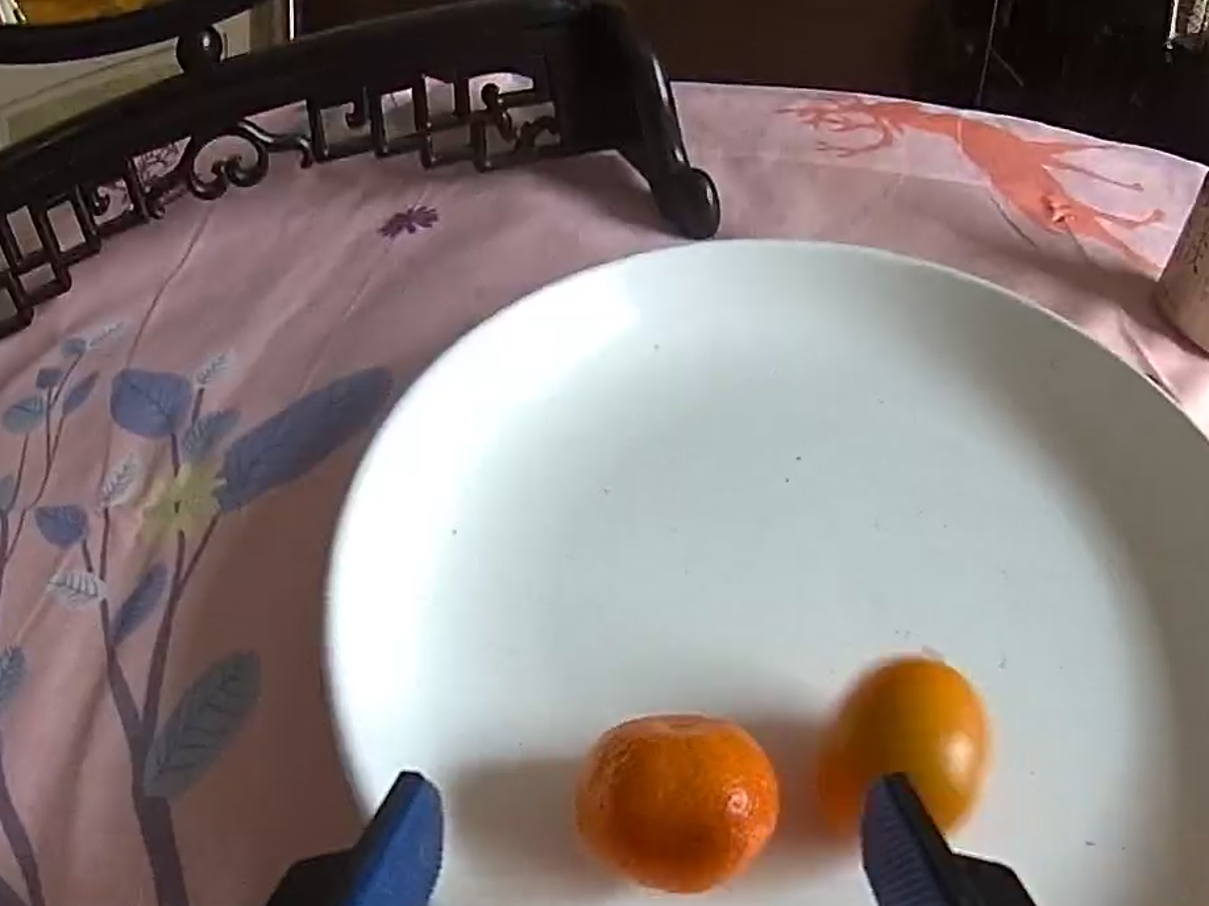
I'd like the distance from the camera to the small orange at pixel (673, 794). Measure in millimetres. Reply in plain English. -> 139 mm or so.
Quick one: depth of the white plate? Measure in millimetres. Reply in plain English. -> About 229 mm.
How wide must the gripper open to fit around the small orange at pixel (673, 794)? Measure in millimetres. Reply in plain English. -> Probably around 38 mm.
